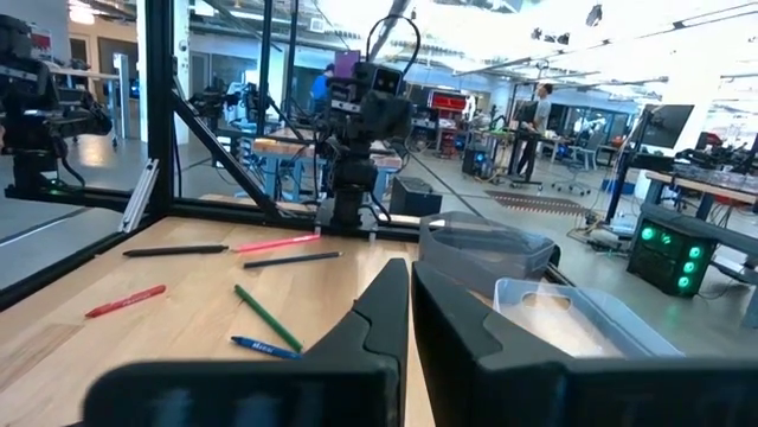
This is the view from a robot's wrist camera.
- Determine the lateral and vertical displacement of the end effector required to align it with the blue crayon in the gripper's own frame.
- Left: 14.3 cm / down: 20.8 cm
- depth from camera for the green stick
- Approximately 49.3 cm
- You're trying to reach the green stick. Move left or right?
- Left
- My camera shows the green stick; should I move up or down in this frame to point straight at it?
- Down
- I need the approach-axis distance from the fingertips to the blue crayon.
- Approximately 22.6 cm
